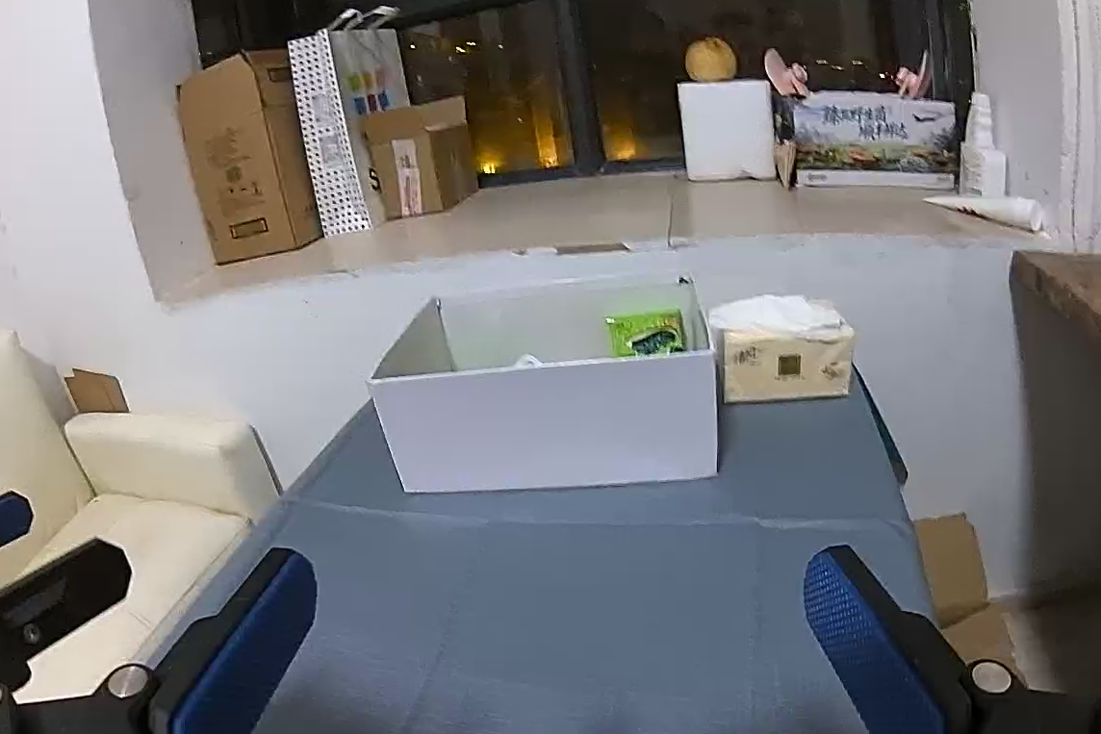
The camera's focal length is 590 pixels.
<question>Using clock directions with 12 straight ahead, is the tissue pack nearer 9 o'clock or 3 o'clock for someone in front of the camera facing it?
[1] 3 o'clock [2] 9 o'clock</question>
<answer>[2] 9 o'clock</answer>
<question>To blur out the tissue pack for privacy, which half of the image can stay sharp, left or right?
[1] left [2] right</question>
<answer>[1] left</answer>
